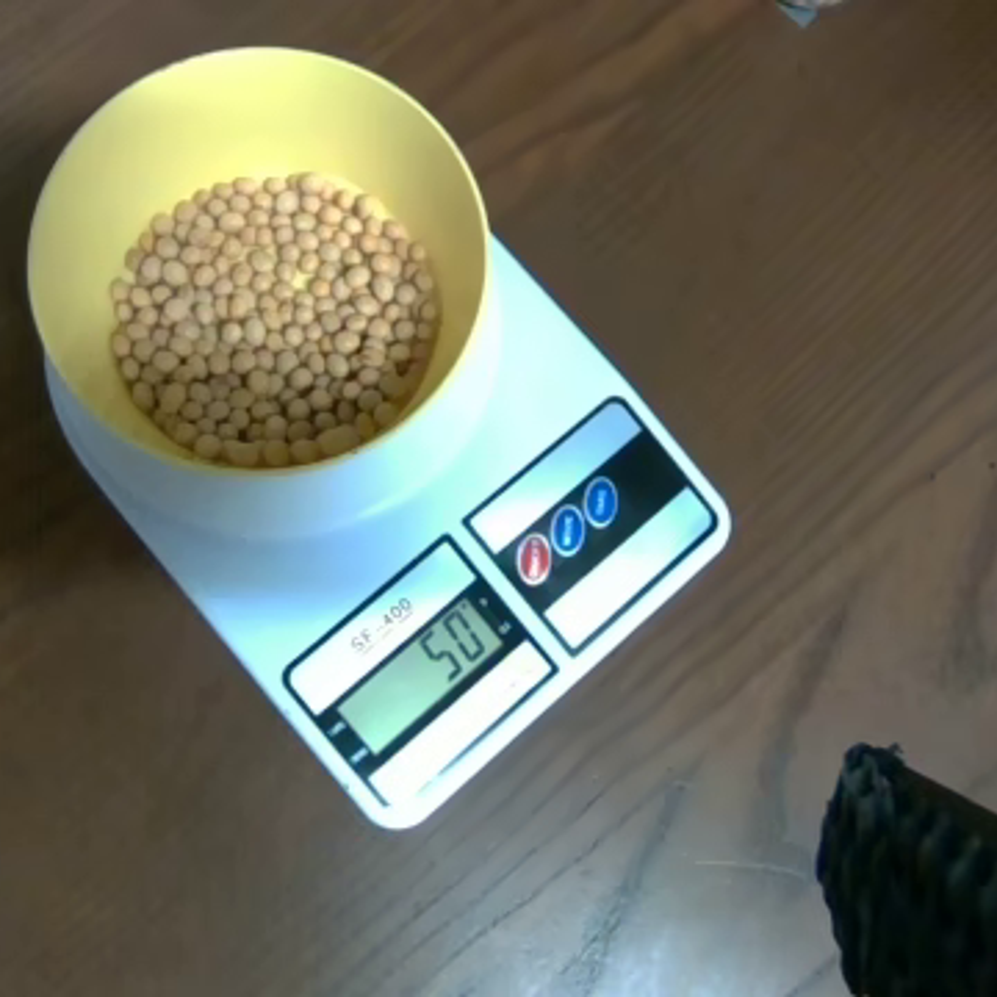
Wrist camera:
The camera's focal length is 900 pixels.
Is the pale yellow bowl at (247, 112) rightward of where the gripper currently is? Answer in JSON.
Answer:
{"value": false}
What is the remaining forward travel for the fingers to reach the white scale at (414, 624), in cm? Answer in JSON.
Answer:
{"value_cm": 16.2}
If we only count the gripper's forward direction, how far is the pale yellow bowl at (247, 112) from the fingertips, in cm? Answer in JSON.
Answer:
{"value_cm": 21.1}
